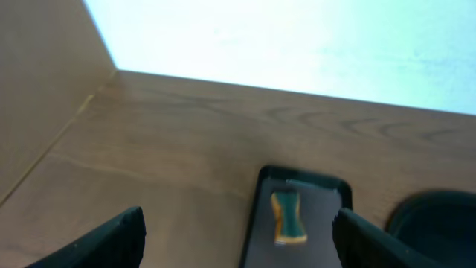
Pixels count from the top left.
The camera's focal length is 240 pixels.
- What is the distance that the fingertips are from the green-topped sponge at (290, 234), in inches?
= 14.9
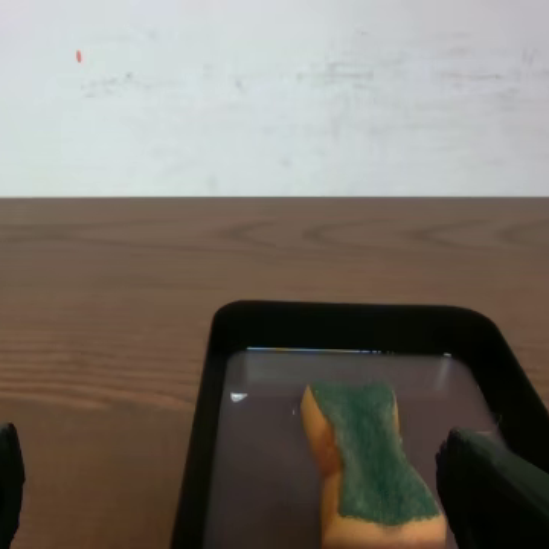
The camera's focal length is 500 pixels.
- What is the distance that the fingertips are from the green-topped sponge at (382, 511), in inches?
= 6.5
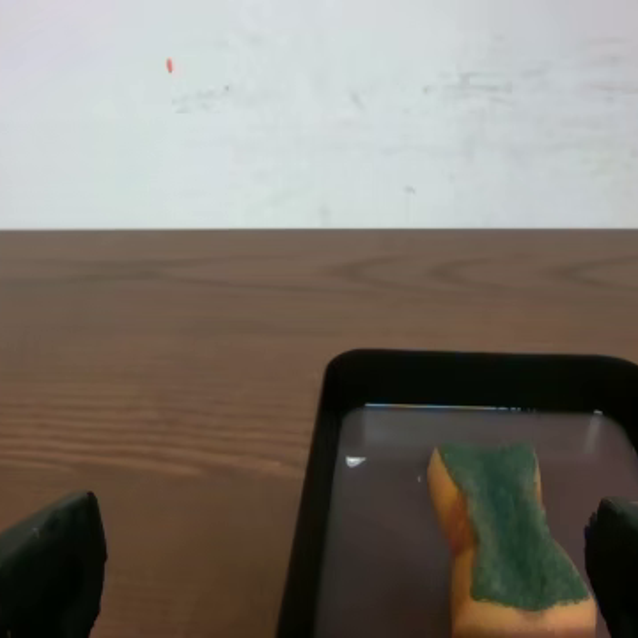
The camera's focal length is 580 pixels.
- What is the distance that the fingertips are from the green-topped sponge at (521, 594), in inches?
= 6.5
